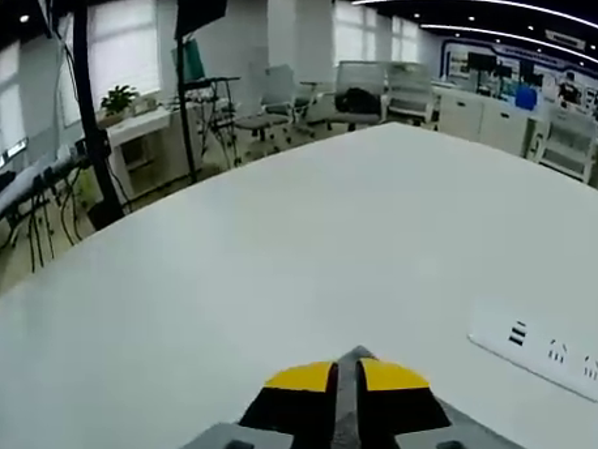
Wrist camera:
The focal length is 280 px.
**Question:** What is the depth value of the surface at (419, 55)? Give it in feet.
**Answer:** 16.5 feet.

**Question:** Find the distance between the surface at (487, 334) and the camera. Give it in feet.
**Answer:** 0.5 feet.

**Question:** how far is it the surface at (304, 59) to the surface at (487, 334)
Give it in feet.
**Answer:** 13.6 feet.

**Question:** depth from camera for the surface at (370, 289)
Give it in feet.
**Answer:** 0.7 feet.

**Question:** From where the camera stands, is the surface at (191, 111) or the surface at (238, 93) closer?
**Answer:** The surface at (191, 111).

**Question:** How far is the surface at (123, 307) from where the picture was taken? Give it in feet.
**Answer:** 0.7 feet.

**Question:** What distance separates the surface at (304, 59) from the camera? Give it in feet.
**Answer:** 11.4 feet.

